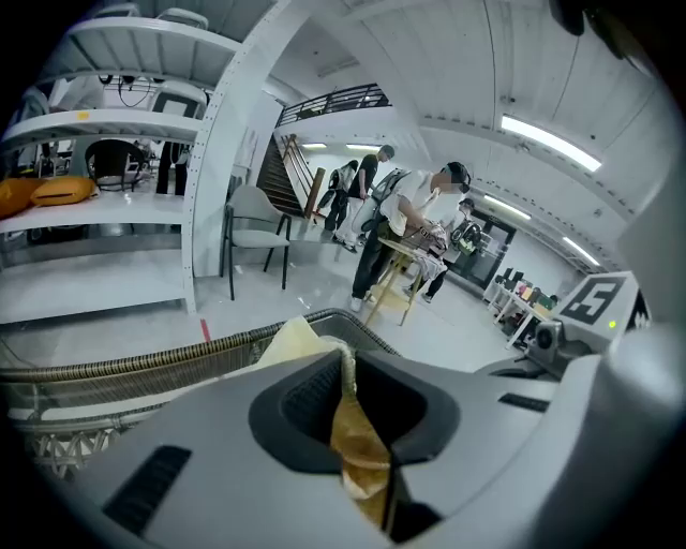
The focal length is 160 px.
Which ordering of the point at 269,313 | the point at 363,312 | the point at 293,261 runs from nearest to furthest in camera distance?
the point at 269,313, the point at 363,312, the point at 293,261

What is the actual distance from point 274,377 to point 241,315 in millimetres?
1106

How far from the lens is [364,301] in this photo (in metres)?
1.712

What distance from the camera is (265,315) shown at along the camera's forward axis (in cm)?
103.6

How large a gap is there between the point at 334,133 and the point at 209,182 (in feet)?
14.252

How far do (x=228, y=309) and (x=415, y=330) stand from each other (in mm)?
1682

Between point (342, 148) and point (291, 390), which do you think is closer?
point (291, 390)

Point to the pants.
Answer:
(292, 341)

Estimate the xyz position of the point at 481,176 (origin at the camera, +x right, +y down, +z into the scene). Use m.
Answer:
(3.128, -2.293, 2.646)

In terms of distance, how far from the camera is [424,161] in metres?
2.942

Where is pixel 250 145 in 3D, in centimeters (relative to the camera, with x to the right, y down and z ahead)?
(-169.3, -240.2, 221.1)

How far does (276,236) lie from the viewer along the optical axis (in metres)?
1.244

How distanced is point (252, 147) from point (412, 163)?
131.38 inches

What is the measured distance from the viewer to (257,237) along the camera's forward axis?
1.106 m

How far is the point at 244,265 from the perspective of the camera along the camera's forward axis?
4.771 ft

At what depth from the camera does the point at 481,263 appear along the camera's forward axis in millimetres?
4367

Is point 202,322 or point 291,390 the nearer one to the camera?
point 291,390

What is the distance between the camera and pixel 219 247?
109.5 cm
